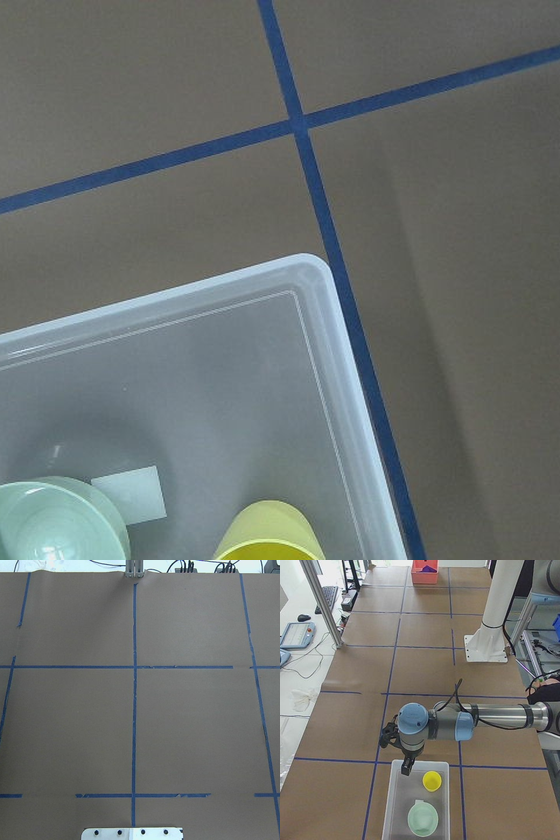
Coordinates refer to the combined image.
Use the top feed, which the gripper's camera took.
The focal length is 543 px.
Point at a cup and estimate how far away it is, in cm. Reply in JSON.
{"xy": [270, 536], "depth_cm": 28.4}
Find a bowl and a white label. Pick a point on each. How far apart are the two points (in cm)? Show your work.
Bowl: at (30, 531), depth: about 36.1 cm
White label: at (128, 493), depth: about 36.2 cm
Gap in the image plane: about 6.9 cm
Depth gap = 36.2 - 36.1 = 0.1 cm
Straight-line distance = sqrt(gap in the image plane^2 + depth gap^2) = sqrt(6.9^2 + 0.1^2) = 6.9 cm
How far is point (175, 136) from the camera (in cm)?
36.9
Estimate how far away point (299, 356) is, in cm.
36.4
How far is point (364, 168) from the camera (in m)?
0.368
